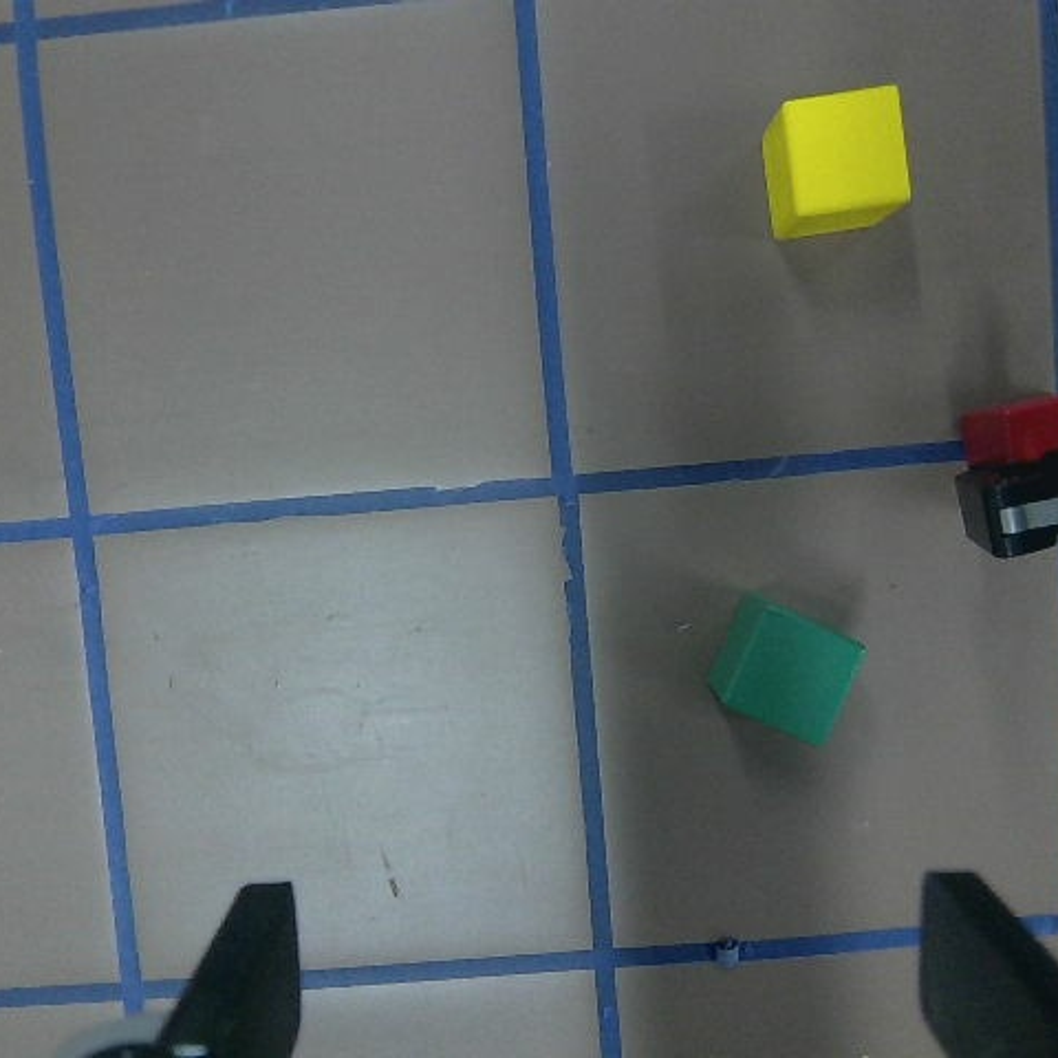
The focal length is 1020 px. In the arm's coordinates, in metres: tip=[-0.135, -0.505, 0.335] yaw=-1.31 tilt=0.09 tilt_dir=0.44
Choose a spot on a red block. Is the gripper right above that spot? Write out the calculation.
Red block: at (1023, 430)
Going straight down, the gripper lands at: (564, 631)
Gap right in the picture: about 0.198 m
Gap up in the picture: about 0.089 m
Picture right, in the arm's axes = (cos(yaw), sin(yaw)) = (cos(-1.31), sin(-1.31)) = (0.258, -0.966)
Picture up, in the arm's axes = (-sin(yaw), cos(yaw)) = (0.966, 0.258)
Move = gap right * picture right + gap up * picture up = 0.198 * (0.258, -0.966) + 0.089 * (0.966, 0.258) = (0.137, -0.168) m
Target = tip + move = (-0.135, -0.505) + (0.137, -0.168) = (0.002, -0.673) m
Distance to move = sqrt(0.137^2 + (-0.168)^2) = 0.217 m
Lined up (within 0.02 m)? 0.217 >= 0.02, so no
